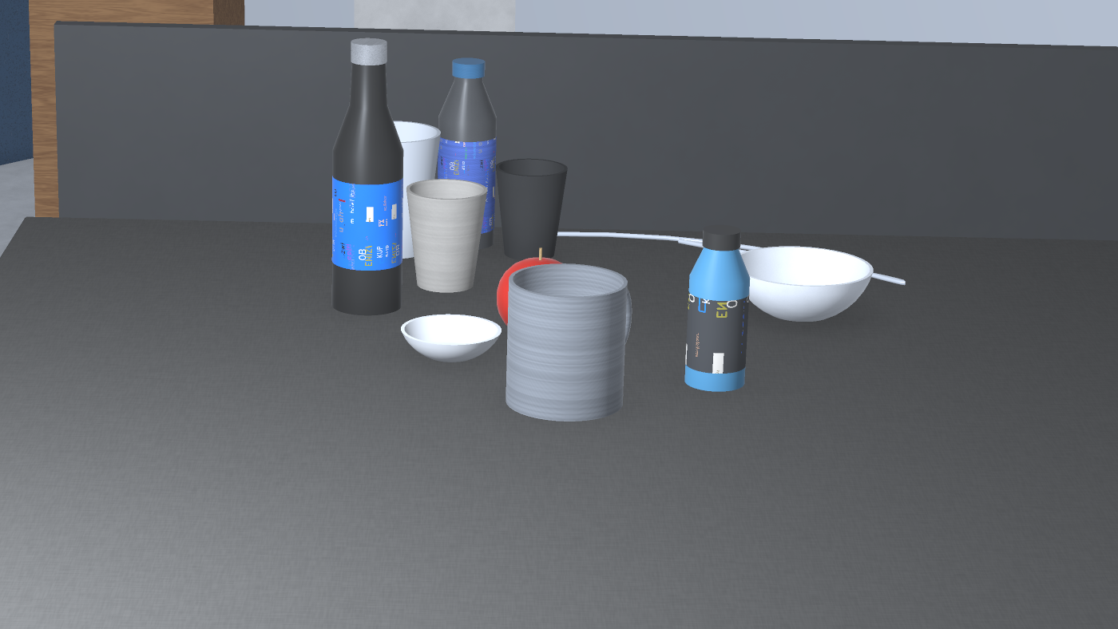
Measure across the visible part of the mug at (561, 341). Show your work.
Real size ≈ 9.0 cm
Edges: (507, 340), (625, 343)
Size in pixels = √((625 − 507)² + (343 − 340)²) = 118 px
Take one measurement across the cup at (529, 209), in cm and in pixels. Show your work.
Real size ≈ 5.5 cm
Edges: (500, 209), (560, 209)
Size in pixels = 560 − 500 = 60 px
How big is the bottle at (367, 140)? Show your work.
Real size ≈ 23.6 cm
Edges: (367, 38), (367, 314)
Size in pixels = 314 − 38 = 276 px
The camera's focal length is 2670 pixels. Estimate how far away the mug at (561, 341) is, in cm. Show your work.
Distance = focal length × real size ÷ size in pixels = 2670 × 9.0 ÷ 118 = 203.6 cm
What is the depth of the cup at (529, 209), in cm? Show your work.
Distance = focal length × real size ÷ size in pixels = 2670 × 5.5 ÷ 60 = 244.8 cm
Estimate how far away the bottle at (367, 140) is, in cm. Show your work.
Distance = focal length × real size ÷ size in pixels = 2670 × 23.6 ÷ 276 = 228.3 cm
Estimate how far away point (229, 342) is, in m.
2.194
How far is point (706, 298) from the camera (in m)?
2.091
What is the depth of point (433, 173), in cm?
243.5
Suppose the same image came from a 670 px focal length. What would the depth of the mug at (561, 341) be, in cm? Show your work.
Distance = focal length × real size ÷ size in pixels = 670 × 9.0 ÷ 118 = 51.1 cm
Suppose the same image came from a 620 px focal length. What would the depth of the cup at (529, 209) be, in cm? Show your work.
Distance = focal length × real size ÷ size in pixels = 620 × 5.5 ÷ 60 = 56.8 cm
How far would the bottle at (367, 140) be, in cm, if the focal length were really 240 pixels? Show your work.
Distance = focal length × real size ÷ size in pixels = 240 × 23.6 ÷ 276 = 20.5 cm
